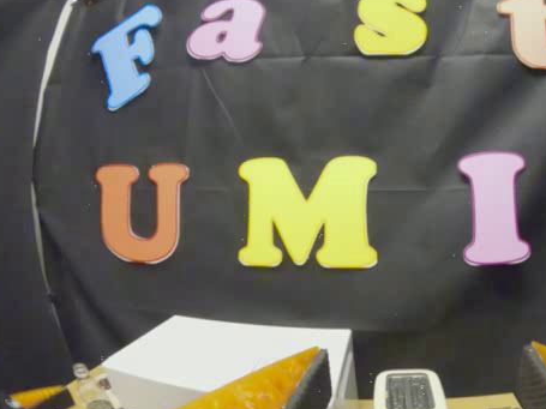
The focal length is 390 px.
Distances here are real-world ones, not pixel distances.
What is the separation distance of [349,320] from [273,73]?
745 mm

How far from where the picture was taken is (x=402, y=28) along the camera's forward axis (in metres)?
0.865

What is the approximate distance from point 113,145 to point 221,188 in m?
0.398

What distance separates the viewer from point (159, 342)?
2.325 ft

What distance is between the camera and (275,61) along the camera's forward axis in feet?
3.167

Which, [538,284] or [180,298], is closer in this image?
[538,284]

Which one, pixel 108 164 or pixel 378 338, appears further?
pixel 108 164

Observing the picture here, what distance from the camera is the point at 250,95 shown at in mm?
983

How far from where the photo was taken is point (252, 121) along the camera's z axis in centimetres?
98.3

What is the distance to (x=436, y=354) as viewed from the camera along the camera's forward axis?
830 millimetres

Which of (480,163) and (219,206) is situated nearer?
(480,163)

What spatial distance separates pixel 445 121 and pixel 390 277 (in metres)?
0.452

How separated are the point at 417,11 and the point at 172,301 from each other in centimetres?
110.5

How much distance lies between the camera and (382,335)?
87.7 centimetres

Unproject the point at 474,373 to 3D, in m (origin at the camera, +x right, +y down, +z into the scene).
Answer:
(0.478, 0.507, 0.795)

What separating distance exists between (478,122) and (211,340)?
0.817 metres

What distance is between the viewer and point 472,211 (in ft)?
2.645

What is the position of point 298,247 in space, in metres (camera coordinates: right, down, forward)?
(0.060, 0.121, 0.947)

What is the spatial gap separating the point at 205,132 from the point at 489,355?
98.6cm

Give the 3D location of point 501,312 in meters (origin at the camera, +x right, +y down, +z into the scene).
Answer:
(0.535, 0.310, 0.777)

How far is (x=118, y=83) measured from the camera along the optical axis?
1056 mm
